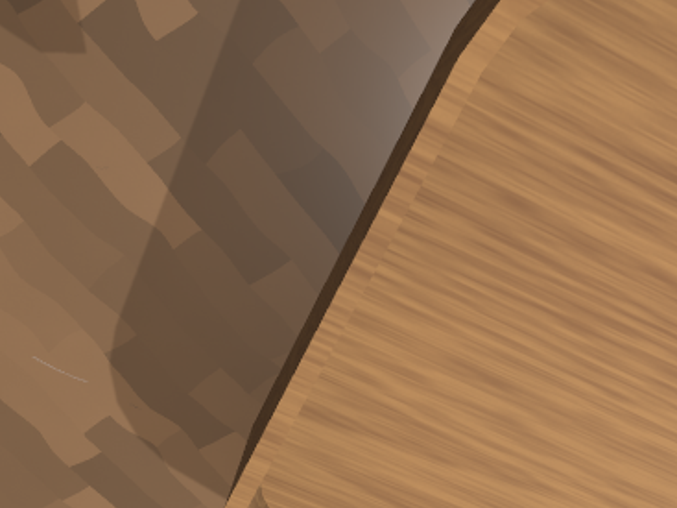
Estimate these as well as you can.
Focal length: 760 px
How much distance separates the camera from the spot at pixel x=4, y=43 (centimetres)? 18.9
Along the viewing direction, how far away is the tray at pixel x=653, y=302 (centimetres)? 19.2
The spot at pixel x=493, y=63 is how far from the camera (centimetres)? 17.1
